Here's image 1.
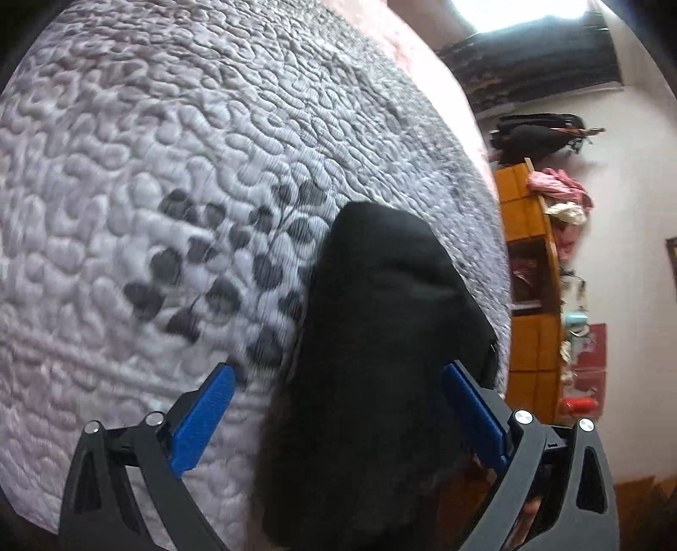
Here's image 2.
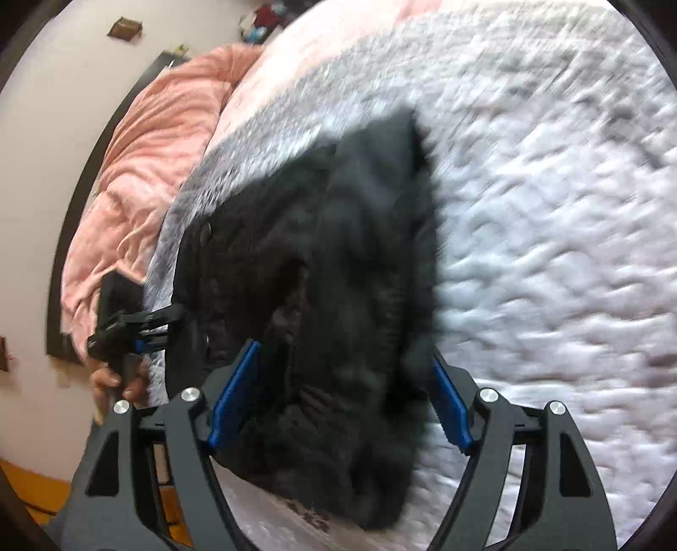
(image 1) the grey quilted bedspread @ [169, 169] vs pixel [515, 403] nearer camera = the grey quilted bedspread @ [169, 169]
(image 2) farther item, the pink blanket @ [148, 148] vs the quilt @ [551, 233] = the pink blanket
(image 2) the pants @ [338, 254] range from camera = 15.0cm
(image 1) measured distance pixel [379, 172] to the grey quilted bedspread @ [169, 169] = 21.7cm
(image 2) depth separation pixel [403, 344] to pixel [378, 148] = 2.8cm
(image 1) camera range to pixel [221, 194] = 15.1cm
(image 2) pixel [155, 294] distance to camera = 58.2cm
